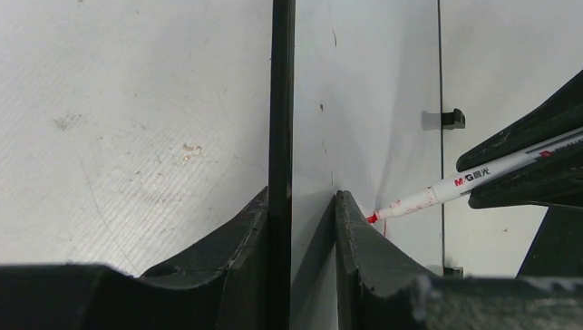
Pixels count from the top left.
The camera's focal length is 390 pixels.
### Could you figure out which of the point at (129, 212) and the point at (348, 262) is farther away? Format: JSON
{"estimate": "point at (129, 212)"}

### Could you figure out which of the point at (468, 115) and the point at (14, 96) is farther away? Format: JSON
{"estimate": "point at (468, 115)"}

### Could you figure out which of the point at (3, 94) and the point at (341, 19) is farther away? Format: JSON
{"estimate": "point at (3, 94)"}

